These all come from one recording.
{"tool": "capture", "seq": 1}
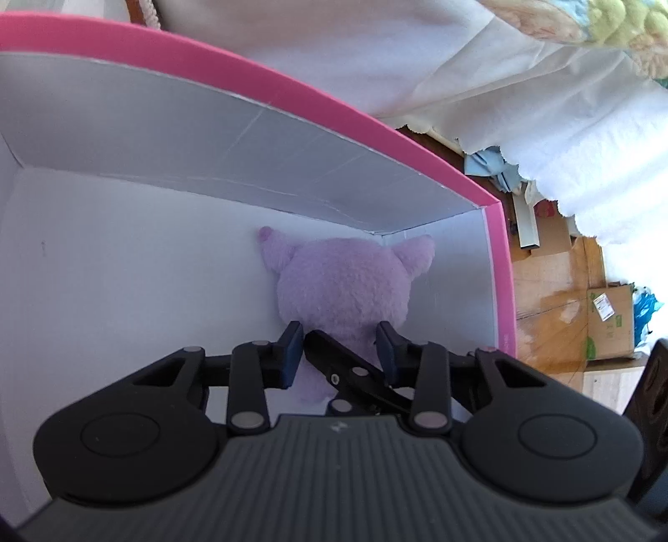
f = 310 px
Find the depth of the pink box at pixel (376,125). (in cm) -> 11.4 centimetres
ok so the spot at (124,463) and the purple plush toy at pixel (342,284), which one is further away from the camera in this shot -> the purple plush toy at pixel (342,284)
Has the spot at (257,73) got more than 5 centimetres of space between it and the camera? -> yes
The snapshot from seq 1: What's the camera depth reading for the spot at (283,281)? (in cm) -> 17.0 centimetres
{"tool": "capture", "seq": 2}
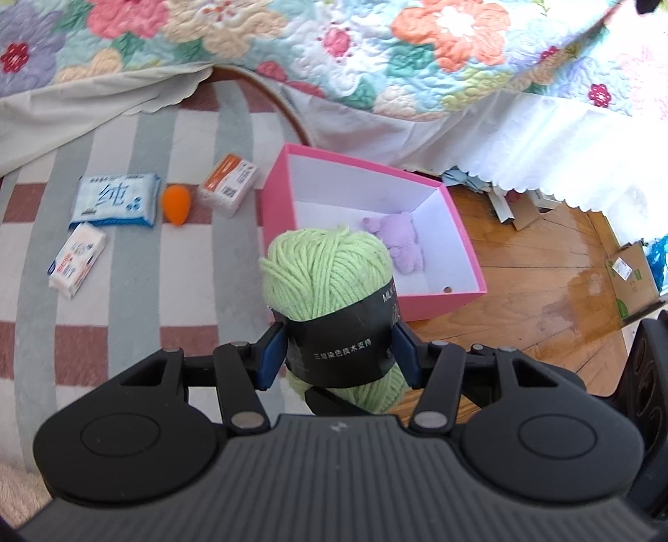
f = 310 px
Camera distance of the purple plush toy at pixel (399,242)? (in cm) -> 49.4 centimetres
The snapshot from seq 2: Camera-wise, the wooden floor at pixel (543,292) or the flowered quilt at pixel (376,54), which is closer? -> the flowered quilt
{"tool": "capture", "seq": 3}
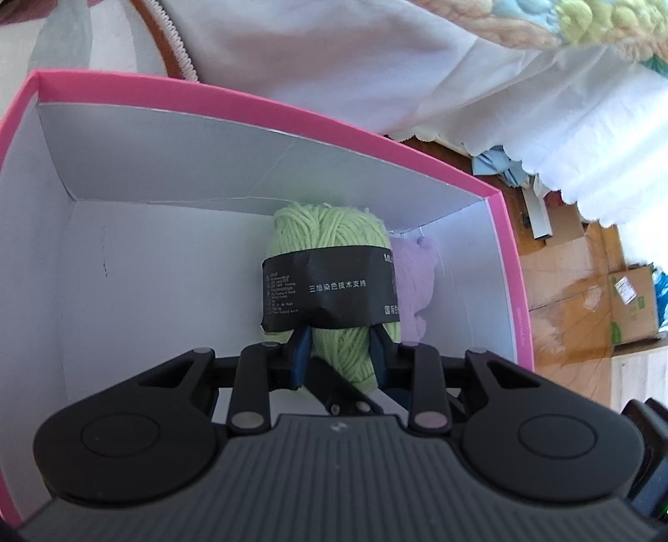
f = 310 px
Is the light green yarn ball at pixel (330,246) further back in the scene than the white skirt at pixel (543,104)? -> no
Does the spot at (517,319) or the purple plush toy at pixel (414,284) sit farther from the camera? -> the purple plush toy at pixel (414,284)
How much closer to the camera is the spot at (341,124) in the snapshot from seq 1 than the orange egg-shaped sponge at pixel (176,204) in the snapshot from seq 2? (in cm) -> 23.9 centimetres
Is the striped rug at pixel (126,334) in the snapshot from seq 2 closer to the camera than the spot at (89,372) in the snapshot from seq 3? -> no
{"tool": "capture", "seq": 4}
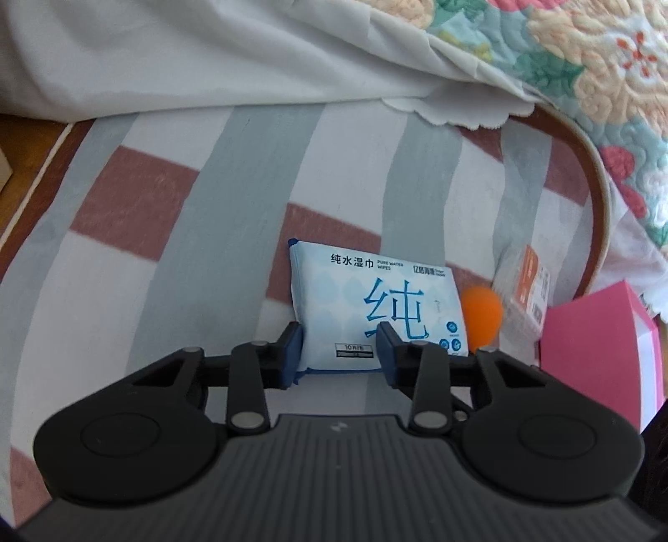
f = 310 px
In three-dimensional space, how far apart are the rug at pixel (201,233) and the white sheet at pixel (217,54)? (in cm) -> 12.1 centimetres
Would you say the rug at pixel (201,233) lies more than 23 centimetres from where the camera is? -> no
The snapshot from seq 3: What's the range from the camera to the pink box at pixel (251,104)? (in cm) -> 10.6 centimetres
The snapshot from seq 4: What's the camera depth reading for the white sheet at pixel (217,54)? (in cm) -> 16.4 centimetres
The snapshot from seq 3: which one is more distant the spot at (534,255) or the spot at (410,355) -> the spot at (534,255)
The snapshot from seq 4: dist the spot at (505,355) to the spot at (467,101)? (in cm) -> 25.5 centimetres
